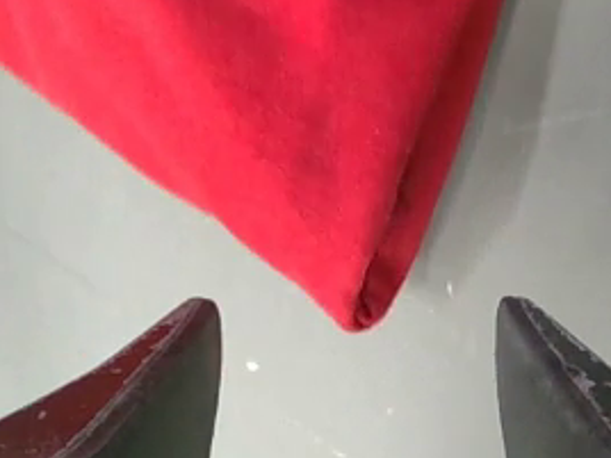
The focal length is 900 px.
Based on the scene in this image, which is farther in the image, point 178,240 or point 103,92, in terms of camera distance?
point 178,240

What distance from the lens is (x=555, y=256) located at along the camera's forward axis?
0.182 metres

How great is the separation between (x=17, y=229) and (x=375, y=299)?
0.165m

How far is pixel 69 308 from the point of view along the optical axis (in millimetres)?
314

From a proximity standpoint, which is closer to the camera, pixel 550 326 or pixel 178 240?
pixel 550 326

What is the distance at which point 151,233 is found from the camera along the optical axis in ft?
0.876

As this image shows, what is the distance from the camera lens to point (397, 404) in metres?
0.229

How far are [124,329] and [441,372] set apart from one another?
0.123 meters

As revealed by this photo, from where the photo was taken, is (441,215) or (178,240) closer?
(441,215)

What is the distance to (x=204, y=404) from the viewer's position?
13.4 cm

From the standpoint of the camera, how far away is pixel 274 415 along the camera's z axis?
264mm

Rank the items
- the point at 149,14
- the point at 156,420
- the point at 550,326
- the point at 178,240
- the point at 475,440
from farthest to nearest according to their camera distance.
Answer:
the point at 178,240 → the point at 475,440 → the point at 149,14 → the point at 550,326 → the point at 156,420

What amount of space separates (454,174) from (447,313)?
3.5 cm

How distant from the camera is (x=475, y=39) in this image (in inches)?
6.56

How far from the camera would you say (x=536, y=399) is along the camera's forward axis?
0.113 metres

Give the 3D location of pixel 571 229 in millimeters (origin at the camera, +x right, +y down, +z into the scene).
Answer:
(54, 0, 177)

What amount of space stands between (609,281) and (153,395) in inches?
4.23

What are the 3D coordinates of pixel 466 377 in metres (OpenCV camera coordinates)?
(0.038, 0.035, 0.210)

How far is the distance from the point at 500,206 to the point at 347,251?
3.4 centimetres

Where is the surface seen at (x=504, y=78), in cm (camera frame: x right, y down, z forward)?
(4.0, -3.0, 17.4)

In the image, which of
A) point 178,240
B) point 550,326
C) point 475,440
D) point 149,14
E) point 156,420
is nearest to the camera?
point 156,420

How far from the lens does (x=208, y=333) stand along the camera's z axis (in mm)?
136

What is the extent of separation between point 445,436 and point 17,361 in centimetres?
19.6
